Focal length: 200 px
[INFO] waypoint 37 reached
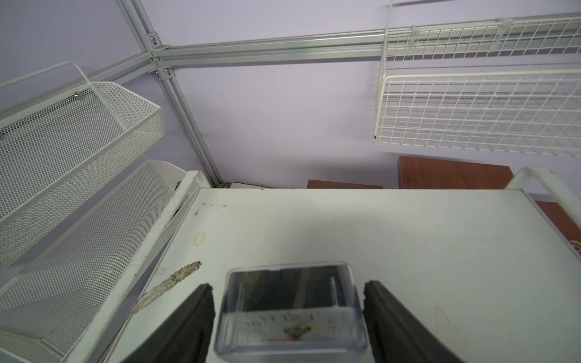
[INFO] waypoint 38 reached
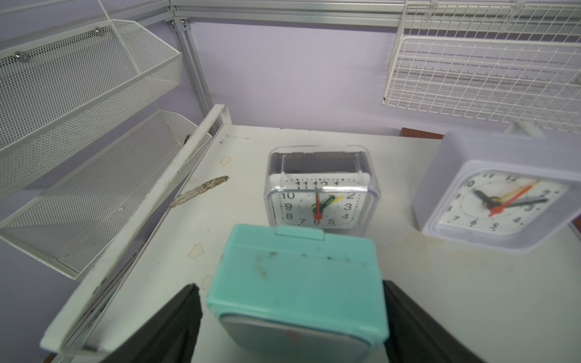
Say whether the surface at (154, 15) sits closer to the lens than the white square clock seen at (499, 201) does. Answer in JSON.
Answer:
{"result": false}
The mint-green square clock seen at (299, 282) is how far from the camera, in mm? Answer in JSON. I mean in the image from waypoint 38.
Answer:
{"result_mm": 68}
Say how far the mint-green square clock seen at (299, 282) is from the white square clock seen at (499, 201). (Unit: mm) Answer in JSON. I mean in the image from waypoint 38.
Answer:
{"result_mm": 125}
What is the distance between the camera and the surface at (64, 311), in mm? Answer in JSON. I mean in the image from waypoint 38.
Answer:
{"result_mm": 99}
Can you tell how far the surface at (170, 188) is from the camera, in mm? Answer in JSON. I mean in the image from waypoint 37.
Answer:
{"result_mm": 510}
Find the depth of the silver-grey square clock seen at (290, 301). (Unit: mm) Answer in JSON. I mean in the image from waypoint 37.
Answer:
{"result_mm": 82}
